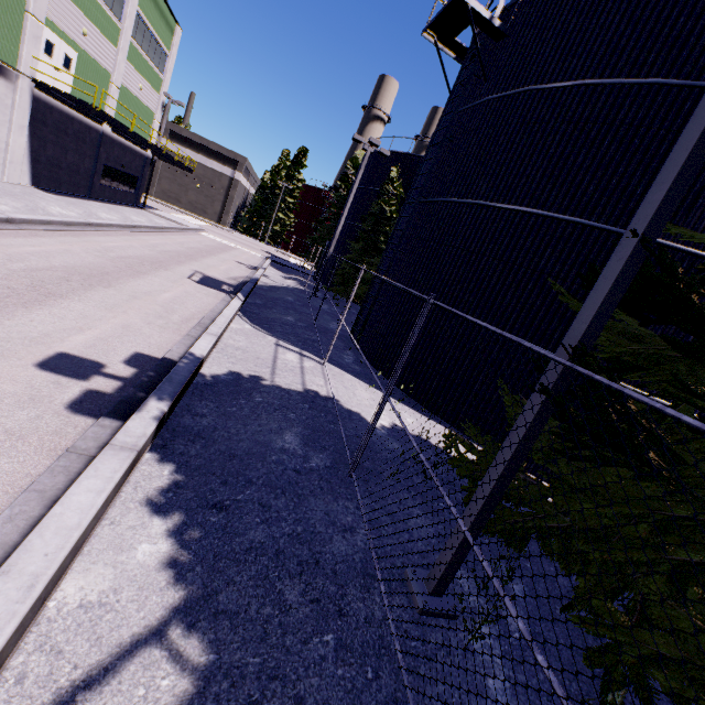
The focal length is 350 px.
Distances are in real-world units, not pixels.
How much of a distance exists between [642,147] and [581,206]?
1.56m

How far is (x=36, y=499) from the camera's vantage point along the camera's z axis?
3.38 meters

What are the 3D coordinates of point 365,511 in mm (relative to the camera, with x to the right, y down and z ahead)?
(182, 2284, 5059)

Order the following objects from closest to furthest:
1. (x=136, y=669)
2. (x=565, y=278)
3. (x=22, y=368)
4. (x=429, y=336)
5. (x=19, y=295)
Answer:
(x=136, y=669) < (x=22, y=368) < (x=19, y=295) < (x=565, y=278) < (x=429, y=336)

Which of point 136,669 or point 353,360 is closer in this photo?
point 136,669

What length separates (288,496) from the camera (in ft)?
15.9

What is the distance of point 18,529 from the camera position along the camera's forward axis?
3.07 metres

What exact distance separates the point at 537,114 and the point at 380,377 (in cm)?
854

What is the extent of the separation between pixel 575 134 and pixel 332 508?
10100 mm

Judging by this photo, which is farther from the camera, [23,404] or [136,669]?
[23,404]

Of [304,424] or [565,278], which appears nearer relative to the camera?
[304,424]

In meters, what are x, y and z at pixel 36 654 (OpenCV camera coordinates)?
(-2.32, 2.22, 2.59)

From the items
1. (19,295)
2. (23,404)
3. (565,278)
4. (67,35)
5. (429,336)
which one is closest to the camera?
(23,404)

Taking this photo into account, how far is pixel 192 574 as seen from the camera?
11.6ft

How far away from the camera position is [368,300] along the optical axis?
49.2 feet

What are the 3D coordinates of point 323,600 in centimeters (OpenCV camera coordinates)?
(-30, 256, 363)

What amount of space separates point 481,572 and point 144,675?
4.03 m

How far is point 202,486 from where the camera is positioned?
15.3 feet

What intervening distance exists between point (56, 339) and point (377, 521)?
634 cm

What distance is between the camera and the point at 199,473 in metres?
4.89

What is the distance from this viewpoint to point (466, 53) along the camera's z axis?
12180mm

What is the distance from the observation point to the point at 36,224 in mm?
12828

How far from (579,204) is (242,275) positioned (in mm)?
17195
